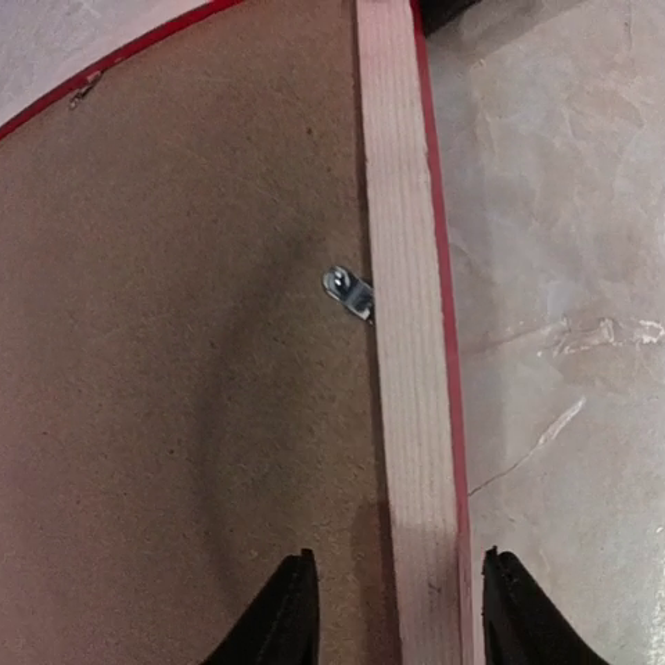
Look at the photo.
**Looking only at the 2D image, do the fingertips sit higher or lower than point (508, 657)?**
higher

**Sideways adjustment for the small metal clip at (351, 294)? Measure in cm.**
left by 1.5 cm

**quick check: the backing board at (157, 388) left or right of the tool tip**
left

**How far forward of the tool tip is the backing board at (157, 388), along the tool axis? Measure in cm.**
approx. 9.1 cm

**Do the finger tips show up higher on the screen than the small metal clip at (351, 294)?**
no

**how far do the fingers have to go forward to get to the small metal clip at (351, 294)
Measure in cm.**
approx. 9.2 cm

